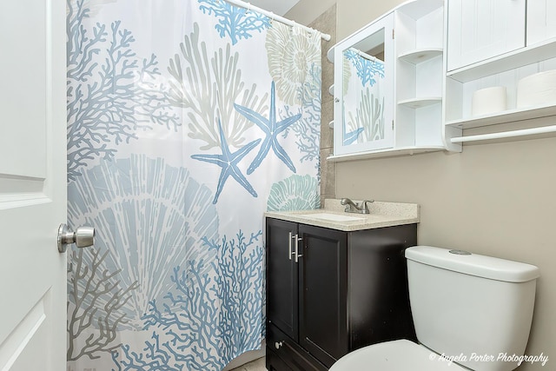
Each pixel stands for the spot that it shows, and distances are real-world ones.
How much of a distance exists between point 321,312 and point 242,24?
63.6 inches

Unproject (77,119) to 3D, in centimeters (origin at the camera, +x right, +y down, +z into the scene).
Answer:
(-89, -29, 129)

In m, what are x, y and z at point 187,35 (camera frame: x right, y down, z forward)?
(-0.47, -0.78, 1.51)

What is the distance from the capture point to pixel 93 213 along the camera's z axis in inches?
52.0

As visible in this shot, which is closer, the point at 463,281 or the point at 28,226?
the point at 28,226

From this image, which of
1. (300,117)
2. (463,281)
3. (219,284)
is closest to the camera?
(463,281)

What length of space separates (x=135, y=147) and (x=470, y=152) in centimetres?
151

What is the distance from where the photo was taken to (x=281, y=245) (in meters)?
1.64

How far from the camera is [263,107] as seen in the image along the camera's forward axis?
177cm

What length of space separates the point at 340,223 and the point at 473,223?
57cm

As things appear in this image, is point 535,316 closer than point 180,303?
Yes

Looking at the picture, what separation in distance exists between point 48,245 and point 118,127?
94 centimetres

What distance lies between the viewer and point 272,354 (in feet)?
5.72

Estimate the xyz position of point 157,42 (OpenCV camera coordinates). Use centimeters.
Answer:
(-59, -71, 144)

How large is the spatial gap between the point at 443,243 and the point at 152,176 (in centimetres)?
142

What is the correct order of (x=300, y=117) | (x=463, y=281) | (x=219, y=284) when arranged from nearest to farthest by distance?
(x=463, y=281) → (x=219, y=284) → (x=300, y=117)

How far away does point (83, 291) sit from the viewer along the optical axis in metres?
1.32

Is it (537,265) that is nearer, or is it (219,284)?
(537,265)

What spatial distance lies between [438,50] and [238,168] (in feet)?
3.72

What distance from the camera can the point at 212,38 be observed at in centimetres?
158

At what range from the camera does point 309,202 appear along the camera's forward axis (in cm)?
198

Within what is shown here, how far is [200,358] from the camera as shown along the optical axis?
154cm

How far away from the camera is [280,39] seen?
183 centimetres
